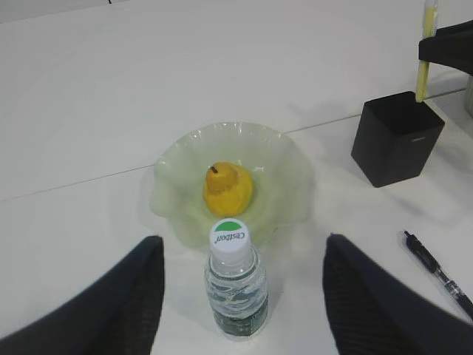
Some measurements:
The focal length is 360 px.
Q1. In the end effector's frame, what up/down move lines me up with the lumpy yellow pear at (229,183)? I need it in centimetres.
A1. Down 11.1 centimeters.

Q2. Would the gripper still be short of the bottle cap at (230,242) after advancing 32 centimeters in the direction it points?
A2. No.

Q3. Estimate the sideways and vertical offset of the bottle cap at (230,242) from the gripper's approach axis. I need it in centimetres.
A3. Left 0.8 centimeters, then down 8.2 centimeters.

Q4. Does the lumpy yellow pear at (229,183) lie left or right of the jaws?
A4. Left.

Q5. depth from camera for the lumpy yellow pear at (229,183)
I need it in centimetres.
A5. 45.4 centimeters.

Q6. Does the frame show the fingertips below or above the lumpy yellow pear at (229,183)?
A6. Below.

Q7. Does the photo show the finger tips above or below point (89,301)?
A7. Above.

